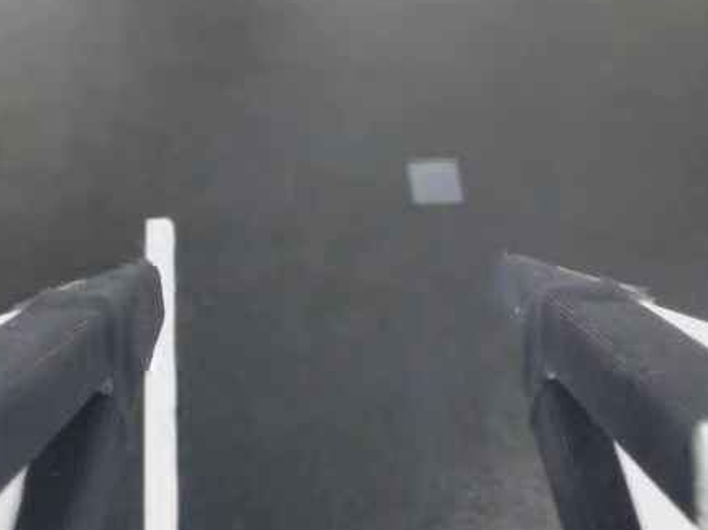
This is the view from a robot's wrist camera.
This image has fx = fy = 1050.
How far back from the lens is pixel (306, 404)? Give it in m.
Pixel (306, 404) sits about 0.353 m away.
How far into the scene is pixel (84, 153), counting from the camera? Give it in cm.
39.4 cm, roughly.
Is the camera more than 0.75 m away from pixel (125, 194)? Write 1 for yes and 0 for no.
0
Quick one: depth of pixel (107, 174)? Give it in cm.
39.1 cm from the camera.
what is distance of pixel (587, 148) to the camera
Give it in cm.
Pixel (587, 148) sits about 40.8 cm away.
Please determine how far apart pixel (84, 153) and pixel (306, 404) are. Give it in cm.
I get 13.1 cm.
